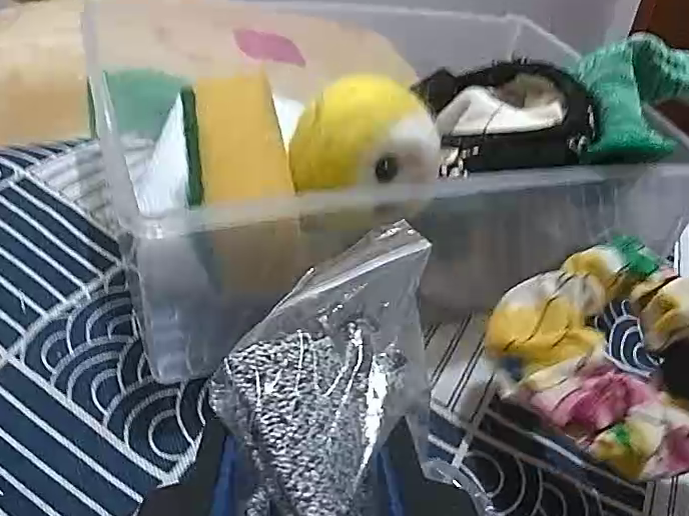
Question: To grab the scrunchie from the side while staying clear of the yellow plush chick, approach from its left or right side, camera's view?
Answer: right

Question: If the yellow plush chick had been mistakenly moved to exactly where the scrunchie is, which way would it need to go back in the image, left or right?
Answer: left

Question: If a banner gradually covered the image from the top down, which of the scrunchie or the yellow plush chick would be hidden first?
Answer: the yellow plush chick

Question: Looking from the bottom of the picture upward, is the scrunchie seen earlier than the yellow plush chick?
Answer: yes

